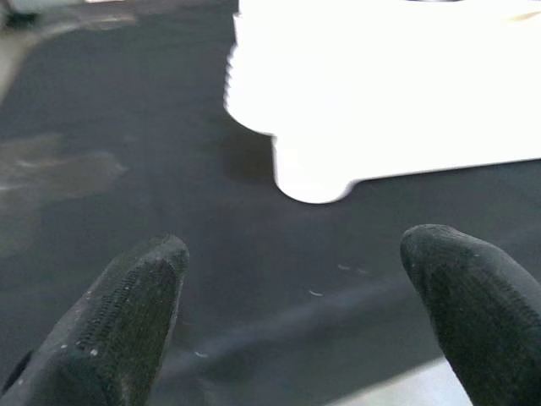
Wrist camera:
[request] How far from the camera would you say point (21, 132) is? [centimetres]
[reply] I'd say 35.9 cm.
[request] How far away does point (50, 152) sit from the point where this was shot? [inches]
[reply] Point (50, 152) sits about 12.8 in away.
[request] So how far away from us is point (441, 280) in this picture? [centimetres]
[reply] Estimated at 8.1 cm.
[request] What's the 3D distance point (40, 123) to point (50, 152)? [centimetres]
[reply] 6.7 cm or so.
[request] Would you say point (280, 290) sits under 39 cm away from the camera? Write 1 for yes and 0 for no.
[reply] 1
